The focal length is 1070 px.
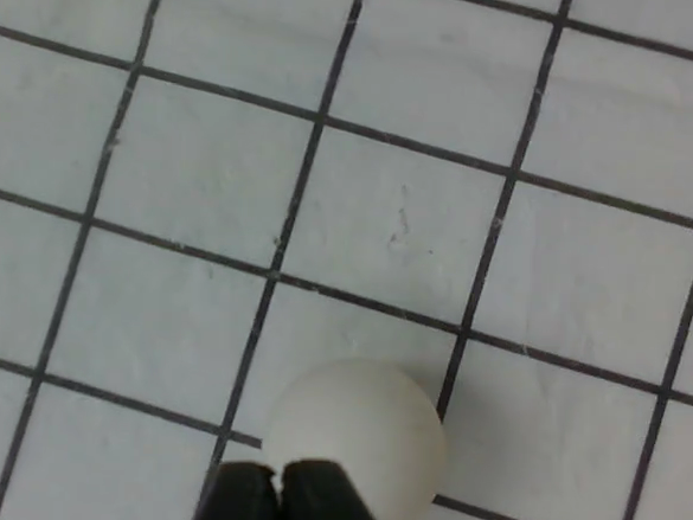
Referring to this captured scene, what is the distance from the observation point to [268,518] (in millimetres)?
100

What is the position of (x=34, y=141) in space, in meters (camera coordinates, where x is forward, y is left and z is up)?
(0.265, 0.079, 0.030)

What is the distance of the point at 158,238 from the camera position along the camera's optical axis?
26.5 cm

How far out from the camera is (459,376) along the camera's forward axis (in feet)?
0.867

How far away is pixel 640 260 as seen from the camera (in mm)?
267

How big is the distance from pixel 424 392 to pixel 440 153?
0.200ft

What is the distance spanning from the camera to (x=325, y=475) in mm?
111

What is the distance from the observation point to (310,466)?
0.375 ft

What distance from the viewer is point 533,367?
0.868 feet

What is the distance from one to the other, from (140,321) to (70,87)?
6.2cm

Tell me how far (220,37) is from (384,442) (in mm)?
110

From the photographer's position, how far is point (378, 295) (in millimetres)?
265

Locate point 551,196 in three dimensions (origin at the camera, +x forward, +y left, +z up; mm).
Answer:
(267, -49, 16)

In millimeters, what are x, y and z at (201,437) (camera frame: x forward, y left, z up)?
(262, 35, -44)

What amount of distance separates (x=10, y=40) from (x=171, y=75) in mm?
43

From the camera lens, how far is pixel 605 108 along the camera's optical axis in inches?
10.61

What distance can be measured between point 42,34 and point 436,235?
0.112 m

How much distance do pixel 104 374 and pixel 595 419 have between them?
11.9 cm
